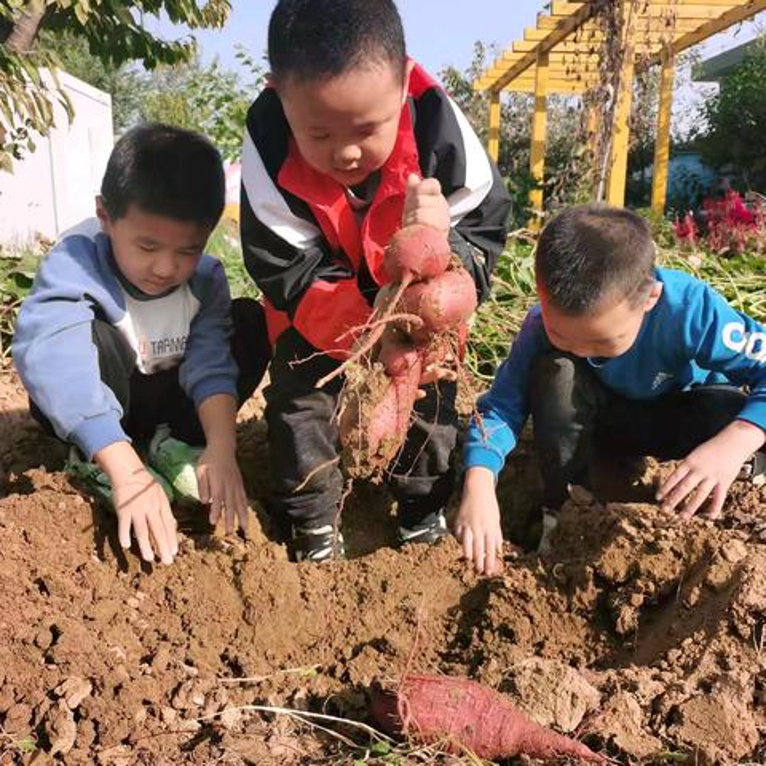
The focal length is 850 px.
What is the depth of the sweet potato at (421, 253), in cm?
174.2
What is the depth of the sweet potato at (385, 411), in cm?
184.3
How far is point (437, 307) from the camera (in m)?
1.804
